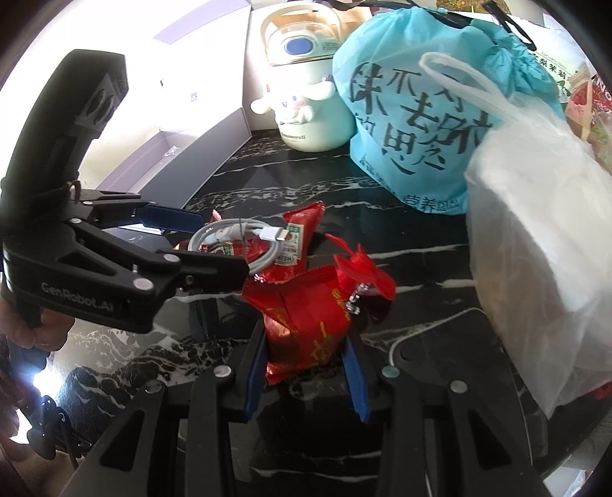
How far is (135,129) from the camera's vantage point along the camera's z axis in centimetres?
53.5

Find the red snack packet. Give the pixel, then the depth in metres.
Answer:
(306, 325), 0.095 metres

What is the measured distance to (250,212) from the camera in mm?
220

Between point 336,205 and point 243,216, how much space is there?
89 millimetres

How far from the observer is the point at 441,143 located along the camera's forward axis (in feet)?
0.402

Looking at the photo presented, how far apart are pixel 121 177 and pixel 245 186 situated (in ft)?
0.968

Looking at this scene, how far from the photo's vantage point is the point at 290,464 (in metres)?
0.094

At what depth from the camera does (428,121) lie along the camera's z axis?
107 mm

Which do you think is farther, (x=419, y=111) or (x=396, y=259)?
(x=396, y=259)

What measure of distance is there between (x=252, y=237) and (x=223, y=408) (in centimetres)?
12.0

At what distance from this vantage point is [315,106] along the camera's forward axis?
0.198m

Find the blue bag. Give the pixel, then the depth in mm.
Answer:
[413,114], 110 mm

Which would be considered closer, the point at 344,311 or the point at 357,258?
the point at 344,311

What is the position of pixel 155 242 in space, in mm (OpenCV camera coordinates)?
(-168, -25, 227)

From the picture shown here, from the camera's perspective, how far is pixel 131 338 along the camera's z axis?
158mm

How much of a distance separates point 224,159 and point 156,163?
0.220m

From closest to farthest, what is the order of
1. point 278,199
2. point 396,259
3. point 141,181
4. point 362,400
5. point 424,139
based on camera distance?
point 362,400 < point 424,139 < point 396,259 < point 278,199 < point 141,181

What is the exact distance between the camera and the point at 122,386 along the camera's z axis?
0.131m

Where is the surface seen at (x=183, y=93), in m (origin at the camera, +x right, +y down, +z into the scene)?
(-0.230, -0.327, 0.315)
